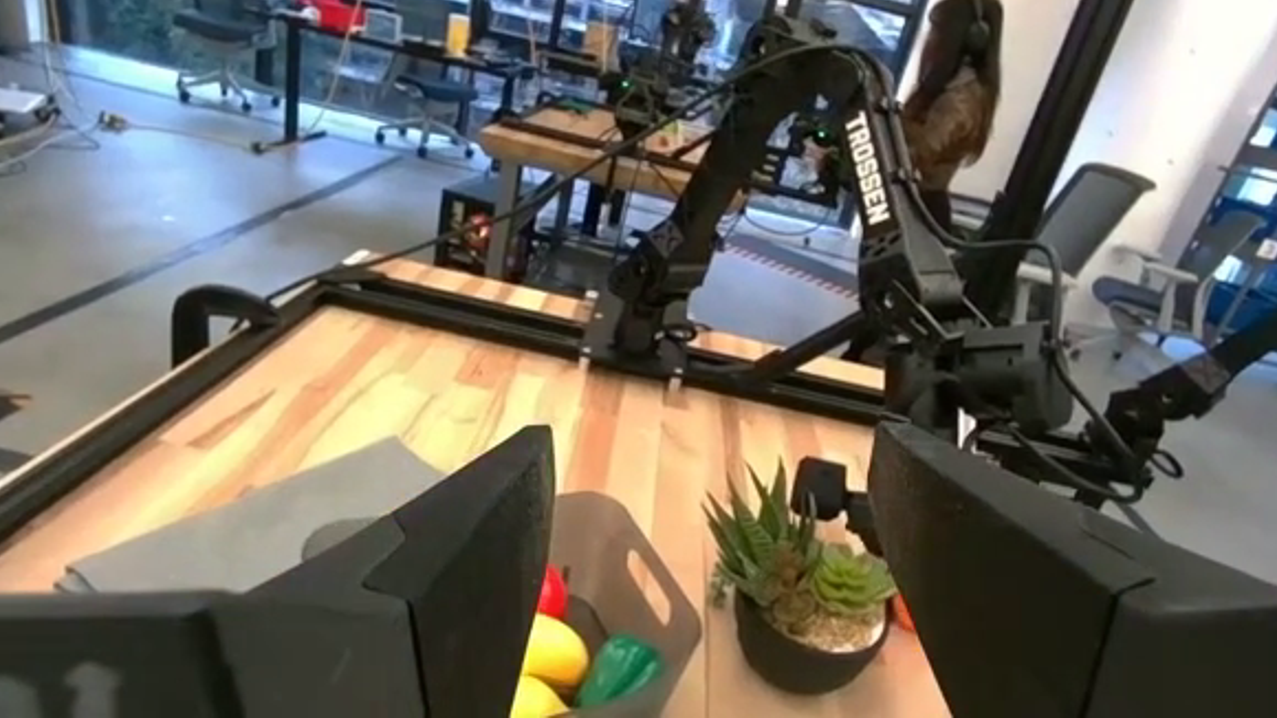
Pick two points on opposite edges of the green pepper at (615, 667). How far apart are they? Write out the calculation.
Real span ≈ 4.4 cm
Edge pixels: (582, 684), (652, 649)
Span in the image = √((652 − 582)² + (684 − 649)²) = 78 px
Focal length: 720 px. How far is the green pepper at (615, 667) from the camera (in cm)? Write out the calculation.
Distance from the camera = focal length × real span / span in the image = 720 × 4.4 / 78 = 40.6 cm
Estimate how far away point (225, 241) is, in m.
3.010
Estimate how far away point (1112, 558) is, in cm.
6.3
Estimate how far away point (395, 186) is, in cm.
420.1
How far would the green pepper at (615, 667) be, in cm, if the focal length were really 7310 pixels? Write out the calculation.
Distance from the camera = focal length × real span / span in the image = 7310 × 4.4 / 78 = 412.4 cm
